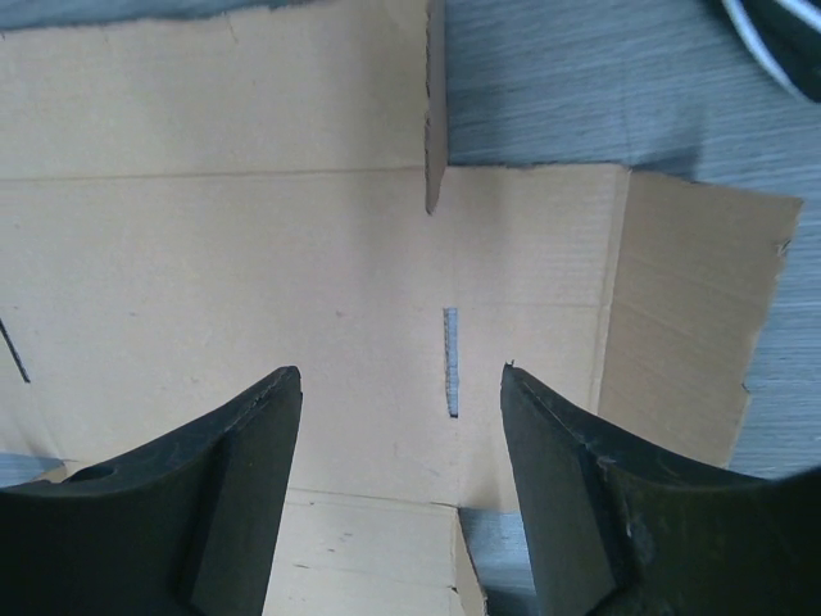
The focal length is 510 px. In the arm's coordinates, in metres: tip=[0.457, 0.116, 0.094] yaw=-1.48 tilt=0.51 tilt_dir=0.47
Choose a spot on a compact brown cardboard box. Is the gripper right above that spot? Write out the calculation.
Compact brown cardboard box: at (214, 223)
Spot straight below the gripper: (435, 286)
Error right in the picture ≈ -0.100 m
Error up in the picture ≈ 0.022 m
Picture right, in the arm's axes = (cos(yaw), sin(yaw)) = (cos(-1.48), sin(-1.48)) = (0.091, -0.996)
Picture up, in the arm's axes = (-sin(yaw), cos(yaw)) = (0.996, 0.091)
Move = error right · picture right + error up · picture up = -0.100 · (0.091, -0.996) + 0.022 · (0.996, 0.091) = (0.013, 0.102) m
New position = tip + move = (0.457, 0.116) + (0.013, 0.102) = (0.470, 0.218) m
Length of the move = √(0.013² + 0.102²) = 0.103 m
Lined up (within 0.02 m)? 0.103 ≥ 0.02, so no
